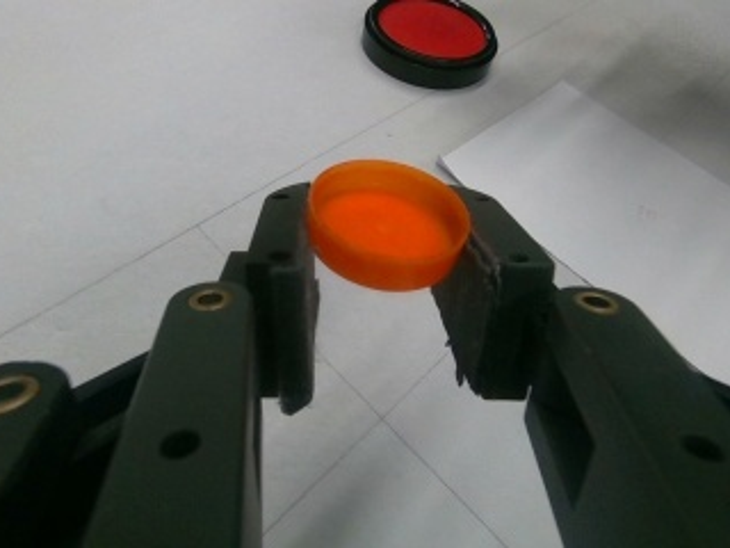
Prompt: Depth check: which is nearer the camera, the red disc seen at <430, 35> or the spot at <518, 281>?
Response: the spot at <518, 281>

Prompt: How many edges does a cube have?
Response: twelve

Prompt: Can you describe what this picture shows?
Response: A dark gripper holds a shallow orange round cap above a pale surface, with a sheet of white paper and a round black item with a red top beyond it.

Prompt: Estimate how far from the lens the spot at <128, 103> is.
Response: 20.2 cm

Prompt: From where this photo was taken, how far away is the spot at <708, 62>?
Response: 30.8 cm

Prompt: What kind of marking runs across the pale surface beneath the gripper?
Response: thin, straight dark lines

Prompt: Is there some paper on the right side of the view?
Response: Yes, there is a sheet of white paper on the right.

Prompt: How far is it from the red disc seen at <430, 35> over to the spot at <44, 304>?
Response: 21.0 cm

